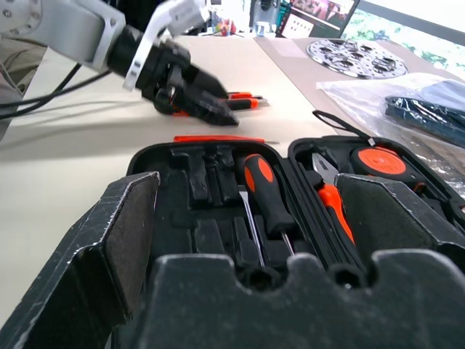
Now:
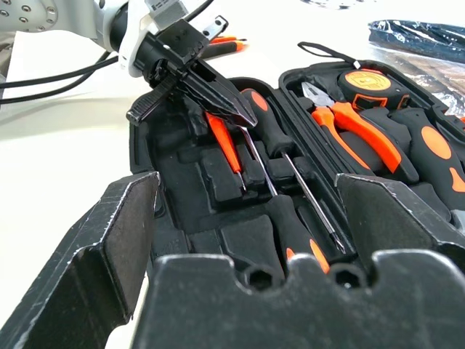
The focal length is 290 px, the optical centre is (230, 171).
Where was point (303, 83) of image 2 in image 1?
[313, 155]
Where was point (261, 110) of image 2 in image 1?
[266, 181]
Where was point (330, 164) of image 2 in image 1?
[331, 253]
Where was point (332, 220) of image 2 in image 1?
hidden
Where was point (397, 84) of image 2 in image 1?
[412, 169]
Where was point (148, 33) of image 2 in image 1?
moved
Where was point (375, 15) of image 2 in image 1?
[394, 91]
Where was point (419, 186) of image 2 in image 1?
hidden
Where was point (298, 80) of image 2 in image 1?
[308, 150]
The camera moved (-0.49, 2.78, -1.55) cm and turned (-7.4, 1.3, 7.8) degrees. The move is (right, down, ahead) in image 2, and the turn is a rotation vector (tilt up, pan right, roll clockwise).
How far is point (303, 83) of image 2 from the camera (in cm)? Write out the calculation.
In image 1: (313, 155)
Lens distortion: small
With the camera's turn undone = (313, 155) rotated by (7.4, -1.3, -7.8) degrees = (302, 106)
Parallax in y = 106 - 83 = 23 px
Pixels from centre = 106 - 171 = -65 px
Depth = (focal length * move down - pixels from centre * move ahead) / parallax = (290 * 2.78 - (-65) * (-1.55)) / 23 = (806.2 - 100.75) / 23 = 705.45 / 23 = 30.7 cm
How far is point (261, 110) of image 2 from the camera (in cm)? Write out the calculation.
In image 1: (266, 181)
Lens distortion: small
With the camera's turn undone = (266, 181) rotated by (7.4, -1.3, -7.8) degrees = (258, 139)
Parallax in y = 139 - 110 = 29 px
Pixels from centre = 139 - 171 = -32 px
Depth = (focal length * move down - pixels from centre * move ahead) / parallax = (290 * 2.78 - (-32) * (-1.55)) / 29 = (806.2 - 49.6) / 29 = 756.6 / 29 = 26.1 cm
